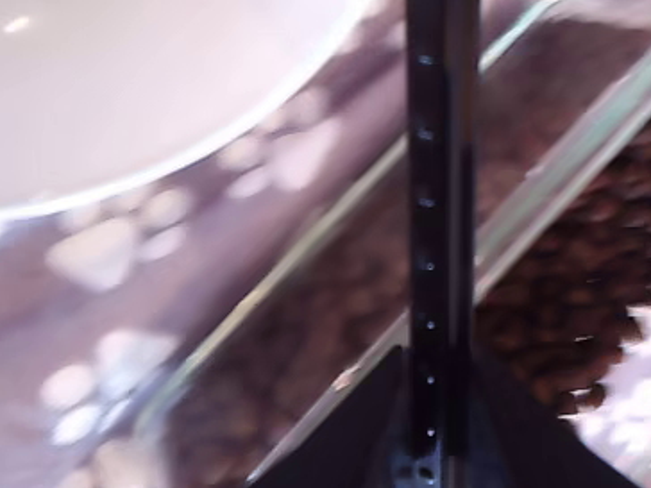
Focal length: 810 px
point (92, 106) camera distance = 13.2 cm
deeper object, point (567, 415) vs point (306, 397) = point (567, 415)
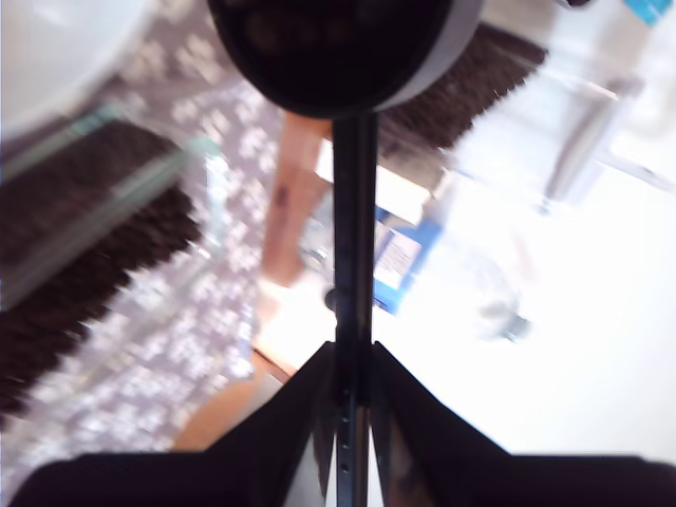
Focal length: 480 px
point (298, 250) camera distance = 71.0 cm
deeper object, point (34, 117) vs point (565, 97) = point (565, 97)
